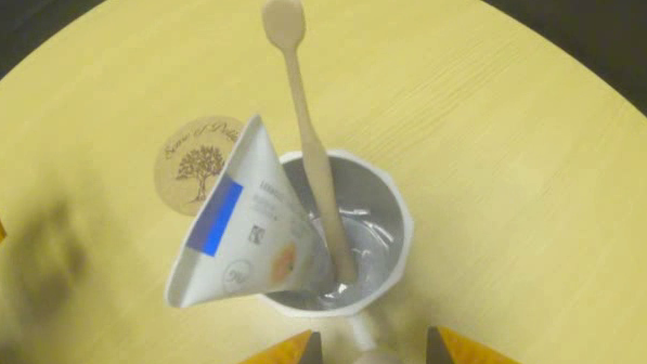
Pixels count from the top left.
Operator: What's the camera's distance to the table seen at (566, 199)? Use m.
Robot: 0.233 meters
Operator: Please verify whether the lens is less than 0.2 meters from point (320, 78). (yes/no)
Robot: no
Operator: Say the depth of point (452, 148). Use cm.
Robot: 26.7 centimeters
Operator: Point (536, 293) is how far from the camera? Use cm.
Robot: 20.2 centimeters
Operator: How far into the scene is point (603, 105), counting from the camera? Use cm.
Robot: 27.8 centimeters
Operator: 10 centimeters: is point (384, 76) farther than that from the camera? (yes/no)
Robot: yes
